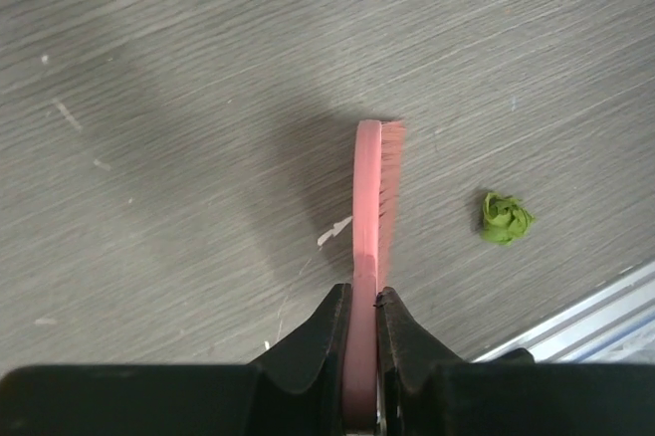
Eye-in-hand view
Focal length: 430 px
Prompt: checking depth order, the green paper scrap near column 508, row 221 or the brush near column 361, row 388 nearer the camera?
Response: The brush

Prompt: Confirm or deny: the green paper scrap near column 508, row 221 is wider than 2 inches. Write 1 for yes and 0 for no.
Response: 0

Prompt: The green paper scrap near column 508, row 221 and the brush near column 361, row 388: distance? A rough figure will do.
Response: 0.20 metres

